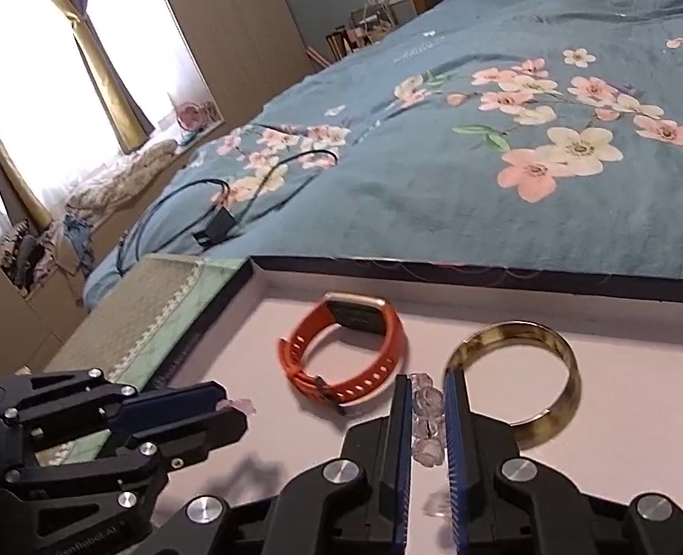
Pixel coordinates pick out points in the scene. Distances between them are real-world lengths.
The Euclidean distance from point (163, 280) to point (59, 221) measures 77.3 inches.
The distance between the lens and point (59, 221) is 74.6 inches.
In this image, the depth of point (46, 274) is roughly 67.4 inches.
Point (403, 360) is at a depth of 8.7 inches.
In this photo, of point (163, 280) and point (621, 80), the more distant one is point (621, 80).
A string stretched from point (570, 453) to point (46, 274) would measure 84.9 inches.
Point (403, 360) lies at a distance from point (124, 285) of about 15.1 inches.
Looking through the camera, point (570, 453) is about 5.8 inches away.
